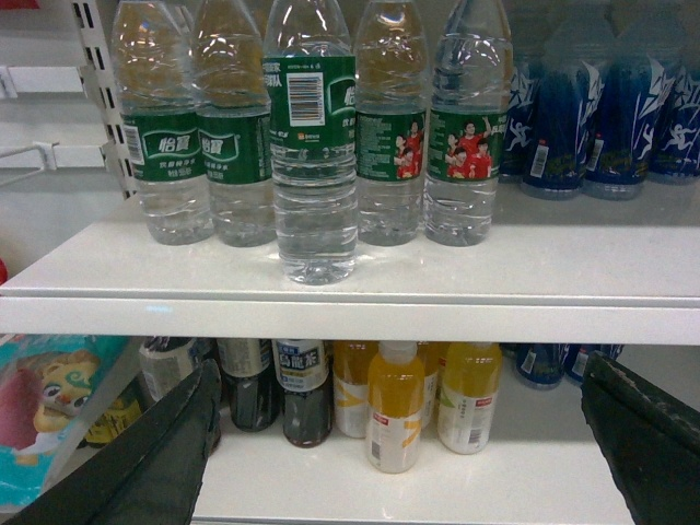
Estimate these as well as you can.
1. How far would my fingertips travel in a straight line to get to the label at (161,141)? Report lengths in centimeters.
33.7
